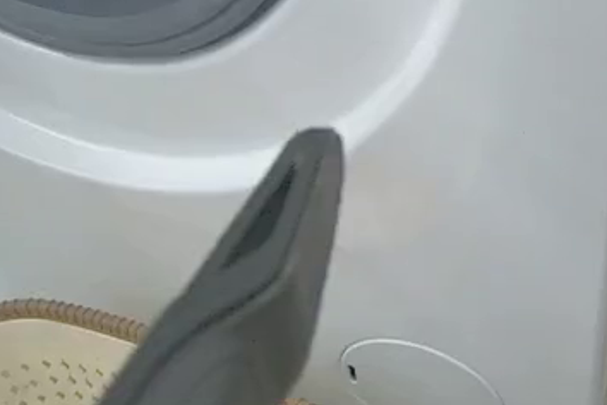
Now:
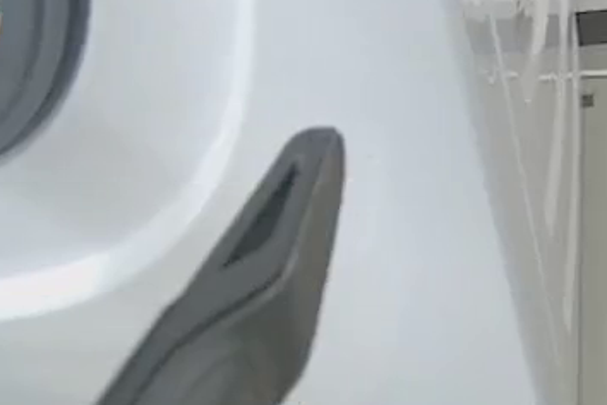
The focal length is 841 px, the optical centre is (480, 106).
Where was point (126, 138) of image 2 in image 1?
[306, 64]
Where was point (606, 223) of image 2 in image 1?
out of view
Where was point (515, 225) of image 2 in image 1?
out of view
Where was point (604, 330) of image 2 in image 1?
out of view
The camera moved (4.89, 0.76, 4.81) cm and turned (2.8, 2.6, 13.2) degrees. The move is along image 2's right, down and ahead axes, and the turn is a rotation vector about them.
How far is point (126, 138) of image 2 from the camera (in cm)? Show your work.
Match in image 1: (306, 64)
Lens distortion: small
Without the rotation = (306, 64) rotated by (-2.8, -2.6, -13.2) degrees = (266, 150)
Disparity in x = 266 − 126 = 140 px
Pixels from centre = 266 − 480 = -214 px
Depth = (focal length × move right − pixels from centre × move ahead) ÷ disparity = (841 × 4.89 − (-214) × 4.81) ÷ 140 = (4112.49 − (-1029.34)) ÷ 140 = 5141.83 ÷ 140 = 36.7 cm
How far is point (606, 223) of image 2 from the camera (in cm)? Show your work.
Match in image 1: out of view, so can't triangulate
Depth ≈ 72.9 cm
